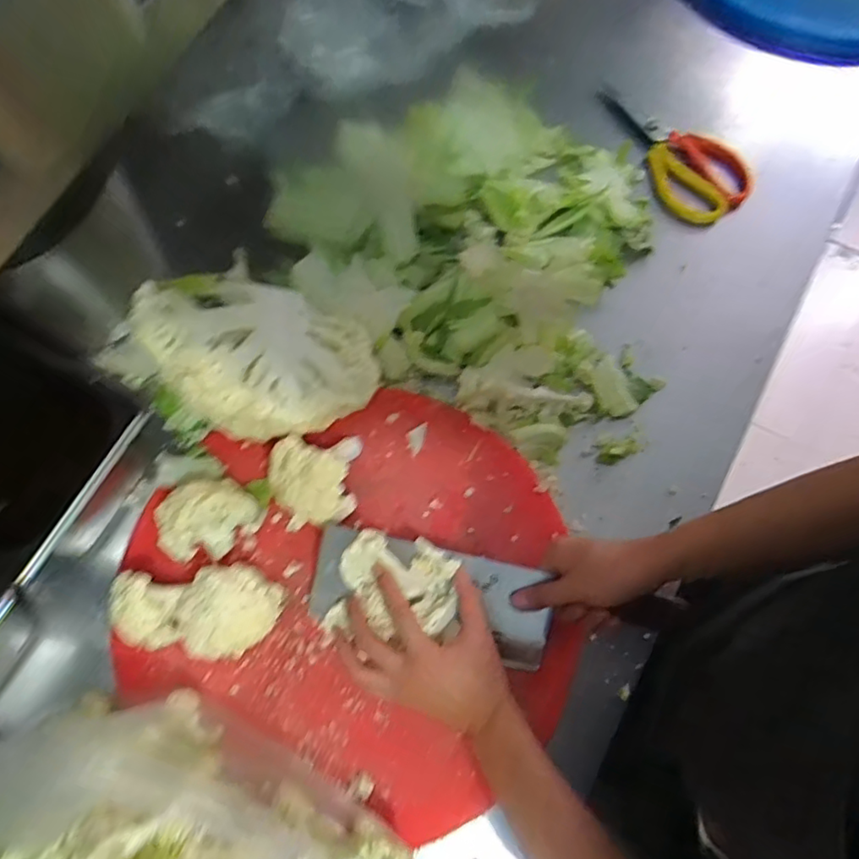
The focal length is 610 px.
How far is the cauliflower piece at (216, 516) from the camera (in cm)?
53.2
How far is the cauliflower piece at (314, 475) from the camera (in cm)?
53.0
